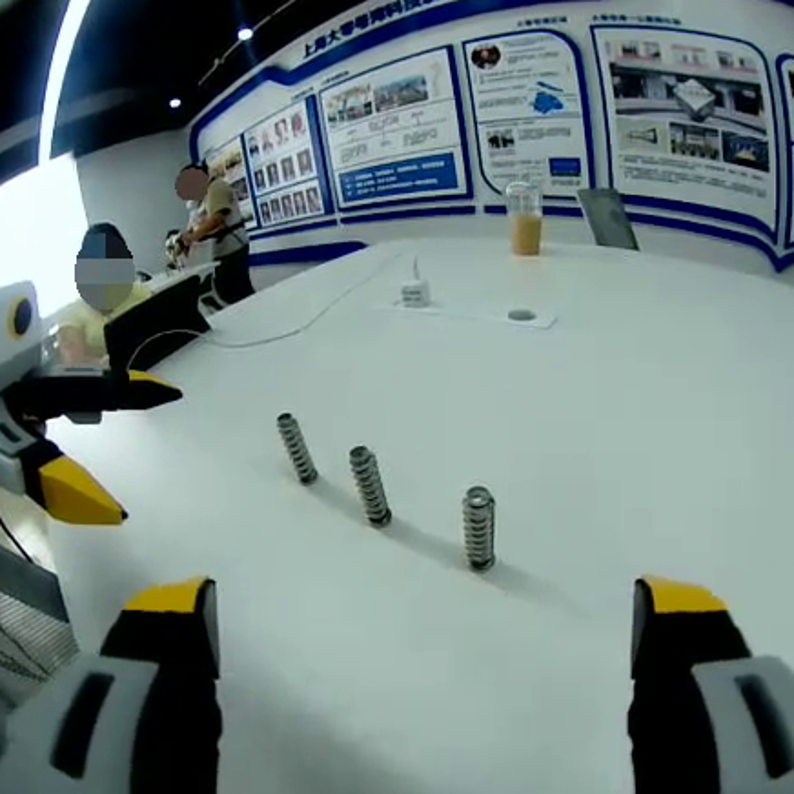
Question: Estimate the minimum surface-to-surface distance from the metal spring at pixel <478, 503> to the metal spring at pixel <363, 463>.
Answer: 61 millimetres

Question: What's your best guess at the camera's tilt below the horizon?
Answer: 31°

